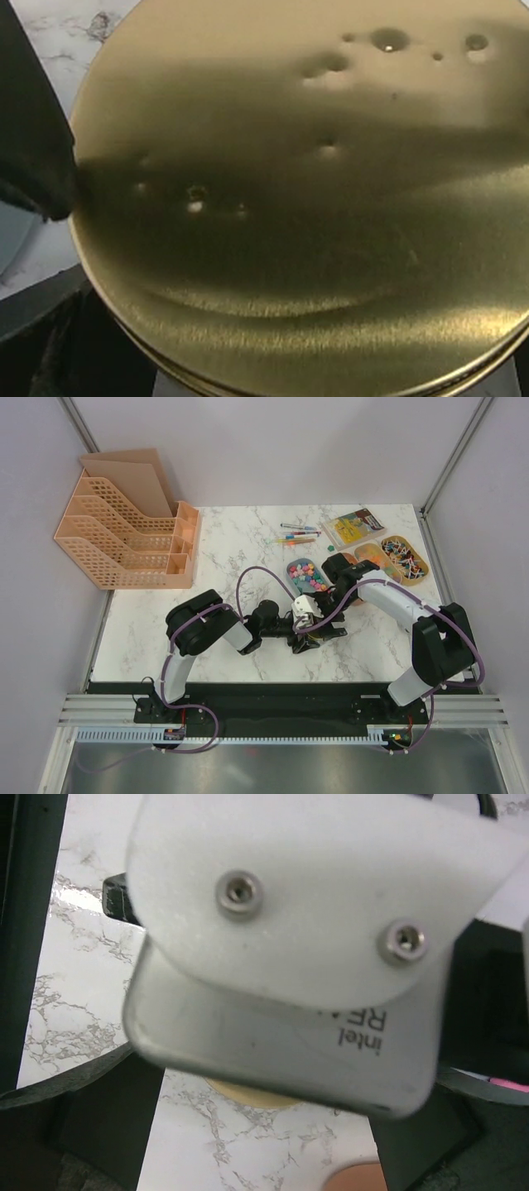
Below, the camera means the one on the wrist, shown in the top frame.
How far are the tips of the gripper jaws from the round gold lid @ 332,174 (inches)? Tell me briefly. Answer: The round gold lid @ 332,174 is located 2.5 inches from the end effector's fingertips.
